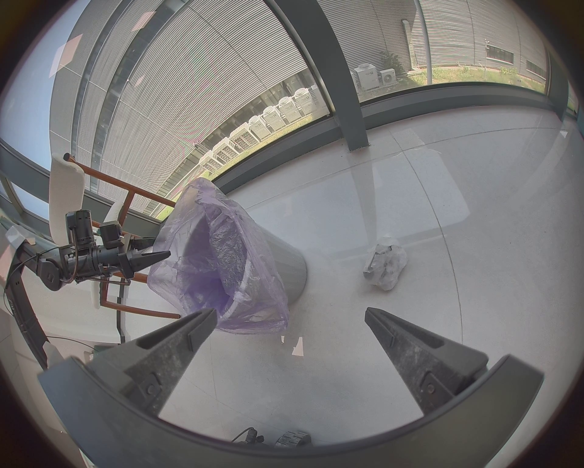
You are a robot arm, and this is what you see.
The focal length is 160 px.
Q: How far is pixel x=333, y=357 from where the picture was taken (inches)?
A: about 12.2 in
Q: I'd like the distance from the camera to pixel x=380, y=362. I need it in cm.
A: about 25.7 cm
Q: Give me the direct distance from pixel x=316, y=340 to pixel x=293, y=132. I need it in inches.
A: about 26.7 in
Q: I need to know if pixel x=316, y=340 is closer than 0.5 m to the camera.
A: yes
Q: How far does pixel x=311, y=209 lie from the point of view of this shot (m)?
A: about 0.463 m
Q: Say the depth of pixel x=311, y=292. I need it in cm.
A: about 39.2 cm
